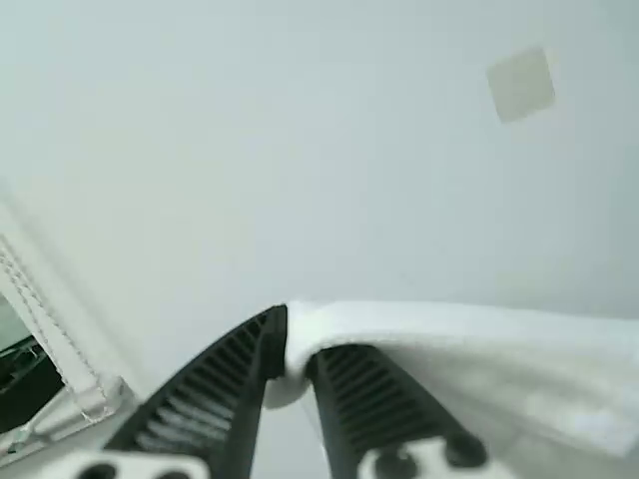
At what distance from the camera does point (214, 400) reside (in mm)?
93

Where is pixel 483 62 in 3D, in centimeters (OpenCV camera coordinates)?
(17.4, -18.7, 47.4)

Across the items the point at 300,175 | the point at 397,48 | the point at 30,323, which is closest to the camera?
the point at 397,48

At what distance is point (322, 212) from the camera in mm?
541

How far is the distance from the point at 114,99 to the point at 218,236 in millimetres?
202

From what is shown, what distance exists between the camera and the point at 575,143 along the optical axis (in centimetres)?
48.4

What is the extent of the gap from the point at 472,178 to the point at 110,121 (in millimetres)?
433

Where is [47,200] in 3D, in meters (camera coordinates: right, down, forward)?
(-0.350, -0.053, 0.587)

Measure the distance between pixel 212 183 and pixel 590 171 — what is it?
42.8cm

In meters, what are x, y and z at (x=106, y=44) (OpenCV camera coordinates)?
(-0.243, -0.226, 0.521)

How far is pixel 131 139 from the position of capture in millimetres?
548

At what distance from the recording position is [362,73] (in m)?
0.49

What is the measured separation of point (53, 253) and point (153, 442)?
2.029 feet

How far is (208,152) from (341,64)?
186 mm

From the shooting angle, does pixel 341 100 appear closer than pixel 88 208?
Yes

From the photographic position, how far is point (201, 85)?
1.705ft

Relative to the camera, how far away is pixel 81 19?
0.52 m

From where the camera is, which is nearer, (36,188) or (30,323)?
(36,188)

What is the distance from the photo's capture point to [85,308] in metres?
0.62

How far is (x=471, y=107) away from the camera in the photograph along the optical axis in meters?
0.49

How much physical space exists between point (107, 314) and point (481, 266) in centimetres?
49.7

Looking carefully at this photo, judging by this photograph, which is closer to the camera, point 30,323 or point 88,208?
point 88,208

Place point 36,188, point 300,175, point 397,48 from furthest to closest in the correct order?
point 36,188
point 300,175
point 397,48
